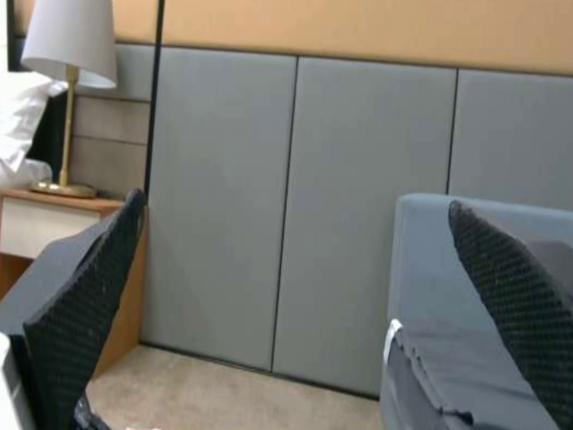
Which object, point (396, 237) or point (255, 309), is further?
point (255, 309)

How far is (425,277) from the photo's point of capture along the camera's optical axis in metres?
1.052

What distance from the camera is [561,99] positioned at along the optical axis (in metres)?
1.220

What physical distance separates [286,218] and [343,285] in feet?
0.895

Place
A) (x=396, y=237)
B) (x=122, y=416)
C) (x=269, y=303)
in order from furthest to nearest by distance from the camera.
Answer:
(x=269, y=303)
(x=396, y=237)
(x=122, y=416)

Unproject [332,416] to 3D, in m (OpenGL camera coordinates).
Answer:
(0.146, -0.491, -1.156)

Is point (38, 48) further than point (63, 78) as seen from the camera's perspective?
No

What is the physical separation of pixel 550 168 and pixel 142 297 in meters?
1.514

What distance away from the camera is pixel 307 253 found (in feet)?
4.280

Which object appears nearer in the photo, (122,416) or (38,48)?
(122,416)

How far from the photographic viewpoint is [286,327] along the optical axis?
1.326 m

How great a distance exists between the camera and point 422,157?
126.5 centimetres

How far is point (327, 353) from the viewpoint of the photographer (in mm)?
1307

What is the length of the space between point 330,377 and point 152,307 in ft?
2.368

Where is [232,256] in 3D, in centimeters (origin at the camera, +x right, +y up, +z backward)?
(-20.6, -12.0, -134.0)

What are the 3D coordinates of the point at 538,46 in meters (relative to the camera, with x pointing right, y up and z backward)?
(0.845, 0.424, -1.226)

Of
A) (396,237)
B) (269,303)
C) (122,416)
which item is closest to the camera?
(122,416)

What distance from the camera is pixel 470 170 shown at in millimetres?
1251

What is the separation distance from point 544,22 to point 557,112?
0.753 ft

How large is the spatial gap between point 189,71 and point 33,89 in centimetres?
57.9

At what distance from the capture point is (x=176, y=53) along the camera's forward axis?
137.1 centimetres

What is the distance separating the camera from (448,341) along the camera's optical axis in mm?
828

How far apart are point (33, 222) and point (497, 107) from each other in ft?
5.145
